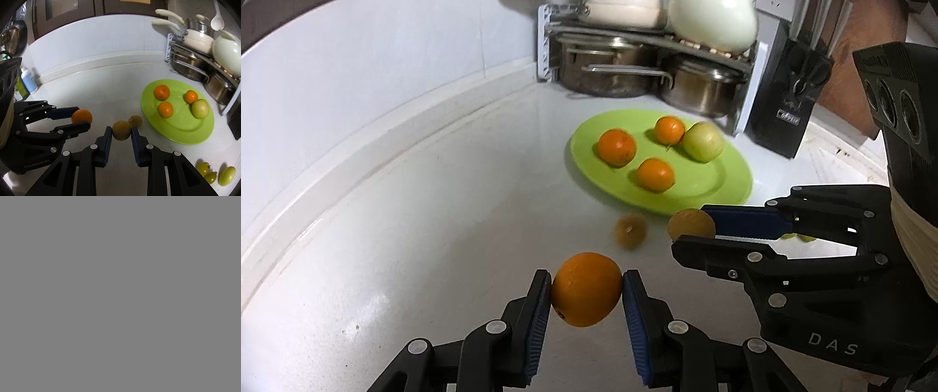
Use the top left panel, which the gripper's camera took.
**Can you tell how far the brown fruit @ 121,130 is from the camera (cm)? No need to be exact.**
Approximately 11 centimetres.

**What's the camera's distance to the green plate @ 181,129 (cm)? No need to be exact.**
The camera is 16 centimetres from the green plate @ 181,129.

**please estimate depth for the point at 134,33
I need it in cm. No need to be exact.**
It's about 35 centimetres away.

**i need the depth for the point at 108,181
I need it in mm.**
Looks like 109 millimetres.

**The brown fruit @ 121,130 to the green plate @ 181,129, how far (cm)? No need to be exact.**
Best guess: 14 centimetres.

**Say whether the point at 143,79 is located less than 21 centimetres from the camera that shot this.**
No.

